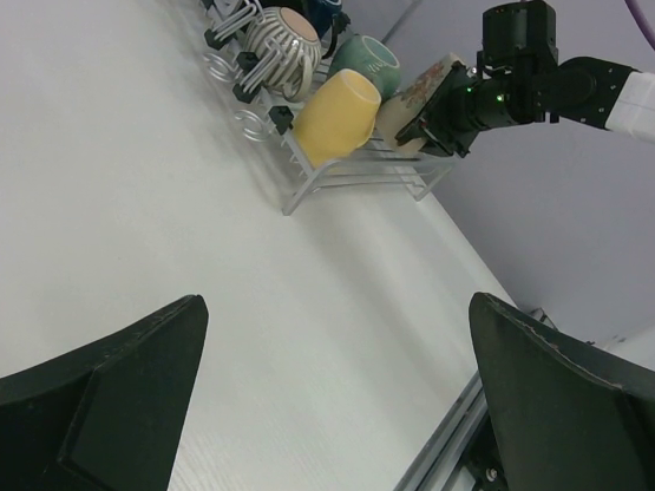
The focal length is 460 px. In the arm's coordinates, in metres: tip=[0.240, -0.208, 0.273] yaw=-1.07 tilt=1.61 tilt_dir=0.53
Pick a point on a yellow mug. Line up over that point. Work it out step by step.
Yellow mug: pixel (333, 124)
Going straight down, the gripper lands at: (118, 488)
Error right in the image ≈ 0.091 m
Error up in the image ≈ 0.370 m
Image right, in the arm's axes = (cos(yaw), sin(yaw)) = (cos(-1.07), sin(-1.07)) = (0.480, -0.877)
Image up, in the arm's axes = (-sin(yaw), cos(yaw)) = (0.877, 0.480)
Move = error right × image right + error up × image up = 0.091 × (0.480, -0.877) + 0.370 × (0.877, 0.480) = (0.368, 0.098) m
Target = tip + move = (0.240, -0.208) + (0.368, 0.098) = (0.608, -0.110) m
Distance to move = √(0.368² + 0.098²) = 0.381 m
Lined up before the move (within 0.02 m)? 0.381 ≥ 0.02, so no
